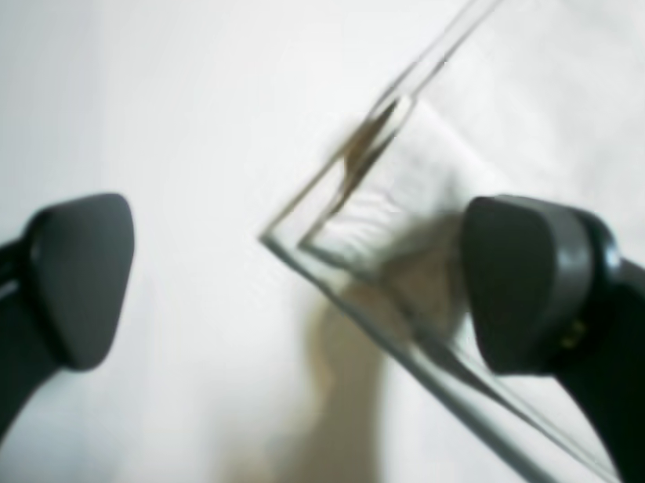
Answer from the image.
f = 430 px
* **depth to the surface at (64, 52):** 5.4 inches
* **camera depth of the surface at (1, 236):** 5.3 inches
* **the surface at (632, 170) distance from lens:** 5.9 inches
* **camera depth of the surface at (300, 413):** 5.4 inches
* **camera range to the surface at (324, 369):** 5.4 inches
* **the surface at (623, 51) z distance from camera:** 5.9 inches
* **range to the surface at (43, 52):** 5.4 inches
